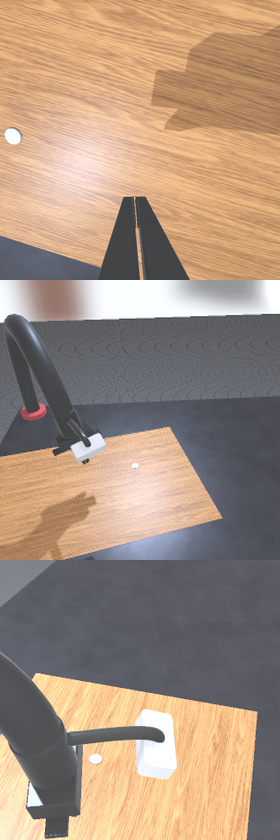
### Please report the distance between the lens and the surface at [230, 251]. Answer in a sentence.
The distance from the camera to the surface at [230, 251] is 23 cm.

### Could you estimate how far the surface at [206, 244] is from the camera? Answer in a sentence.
The surface at [206, 244] appears at a camera distance of 23 cm.

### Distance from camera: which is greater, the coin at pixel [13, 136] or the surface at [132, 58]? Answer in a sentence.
Out of the coin at pixel [13, 136] and the surface at [132, 58], the one further from the camera is the coin at pixel [13, 136].

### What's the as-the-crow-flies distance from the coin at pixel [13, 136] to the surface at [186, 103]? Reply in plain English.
Straight-line distance, the coin at pixel [13, 136] to the surface at [186, 103]: 18 cm.

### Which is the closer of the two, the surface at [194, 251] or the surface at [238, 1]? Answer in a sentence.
Looking at the surface at [194, 251] and the surface at [238, 1], the camera sits closer to the surface at [238, 1].

